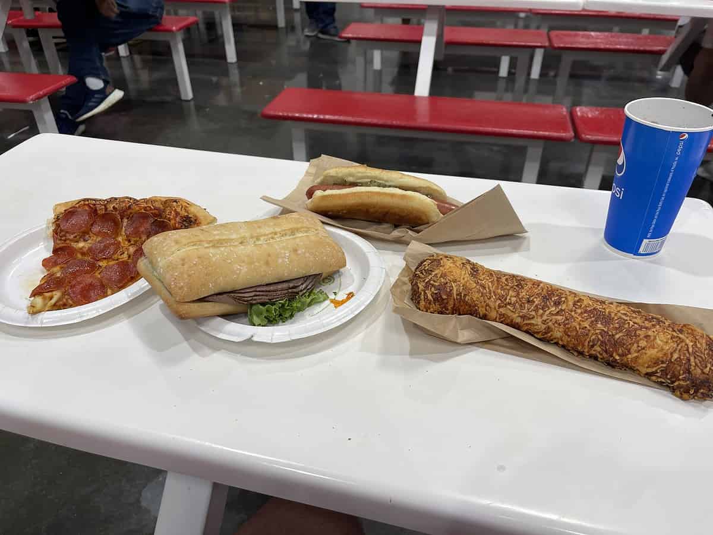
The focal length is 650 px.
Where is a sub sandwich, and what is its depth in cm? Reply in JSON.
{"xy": [242, 267], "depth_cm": 61.4}
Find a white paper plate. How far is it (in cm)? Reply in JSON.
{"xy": [324, 312], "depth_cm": 62.4}
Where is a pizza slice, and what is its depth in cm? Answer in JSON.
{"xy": [104, 245], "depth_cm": 69.8}
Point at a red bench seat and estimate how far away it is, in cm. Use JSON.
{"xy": [423, 113], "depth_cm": 146.0}
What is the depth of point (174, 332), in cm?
62.5
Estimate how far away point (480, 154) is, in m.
2.158
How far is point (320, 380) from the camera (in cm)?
58.0
